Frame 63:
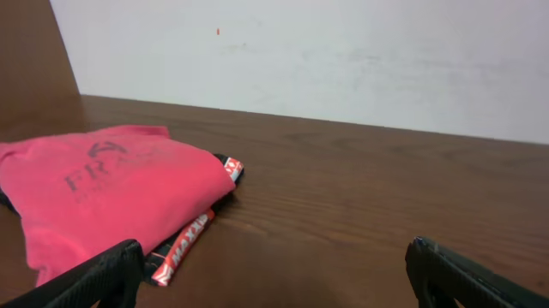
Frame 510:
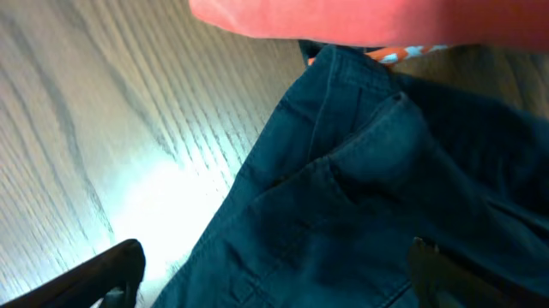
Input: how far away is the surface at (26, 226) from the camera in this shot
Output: About 195 millimetres.
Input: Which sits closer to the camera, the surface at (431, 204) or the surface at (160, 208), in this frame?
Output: The surface at (431, 204).
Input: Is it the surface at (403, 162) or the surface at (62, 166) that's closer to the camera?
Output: The surface at (403, 162).
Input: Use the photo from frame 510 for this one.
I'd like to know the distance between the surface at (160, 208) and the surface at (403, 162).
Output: About 153 millimetres.
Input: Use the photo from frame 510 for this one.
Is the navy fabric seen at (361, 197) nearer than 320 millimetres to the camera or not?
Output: Yep.
